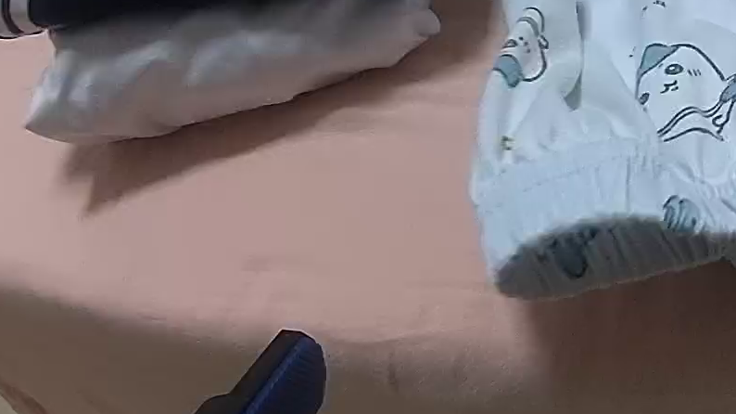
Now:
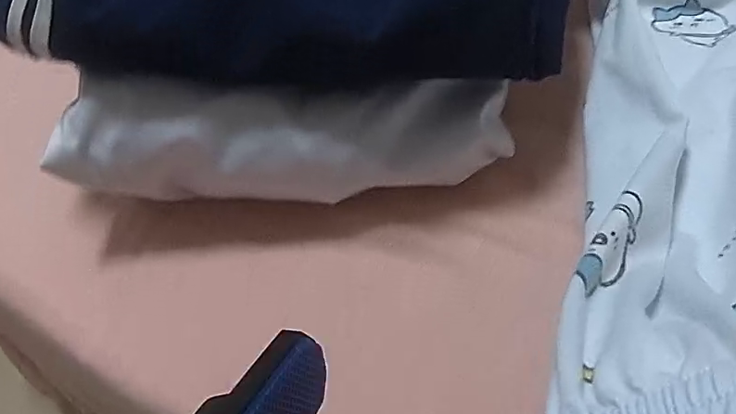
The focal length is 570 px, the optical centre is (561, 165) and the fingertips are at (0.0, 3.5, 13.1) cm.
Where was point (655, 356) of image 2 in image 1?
[566, 129]
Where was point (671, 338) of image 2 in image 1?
[580, 117]
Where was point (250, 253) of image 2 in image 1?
[219, 165]
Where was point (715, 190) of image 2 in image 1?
[618, 13]
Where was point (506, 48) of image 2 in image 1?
out of view
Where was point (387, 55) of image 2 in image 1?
out of view
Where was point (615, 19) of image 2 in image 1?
out of view
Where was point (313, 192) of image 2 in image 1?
[270, 93]
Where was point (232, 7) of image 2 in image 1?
out of view
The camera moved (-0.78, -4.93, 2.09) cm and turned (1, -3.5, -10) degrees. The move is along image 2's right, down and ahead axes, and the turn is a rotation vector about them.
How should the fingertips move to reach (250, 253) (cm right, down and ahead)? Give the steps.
Same point in image 1: (219, 165)
Lens distortion: too large to triangulate
Estimated depth ≈ 17.6 cm
Right of the camera ≈ -10.9 cm
Down from the camera ≈ 3.1 cm
From the fingertips = (right, down, depth) - fingertips = (-10.9, 3.1, 17.6) - (0.0, 3.5, 13.1) = (-10.9, -0.4, 4.5) cm
Would the fingertips close on that exact spot? no
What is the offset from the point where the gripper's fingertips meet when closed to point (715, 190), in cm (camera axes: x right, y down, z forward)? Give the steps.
Same point in image 1: (618, 13)
Lens distortion: small
Corrected for the turn = (618, 13) rotated by (-1, 3.5, 10) degrees = (678, 37)
Shift in y = 37 - 190 = -153 px
Pixels from centre = 37 - 165 = -128 px
Depth = (focal length · move down - pixels from centre · move ahead) / shift = (570 · (-4.93) - (-128) · 2.09) / (-153) = (-2810.1 - (-267.52)) / (-153) = -2542.58 / (-153) = 16.6 cm
Right of the camera = (x - centre x) · depth / focal length = (715 - 561) · 16.6 / 570 = 4.5 cm
Down from the camera = (y - centre y) · depth / focal length = (190 - 165) · 16.6 / 570 = 0.7 cm
From the fingertips = (right, down, depth) - fingertips = (4.5, 0.7, 16.6) - (0.0, 3.5, 13.1) = (4.5, -2.8, 3.5) cm
Would the fingertips close on that exact spot? no
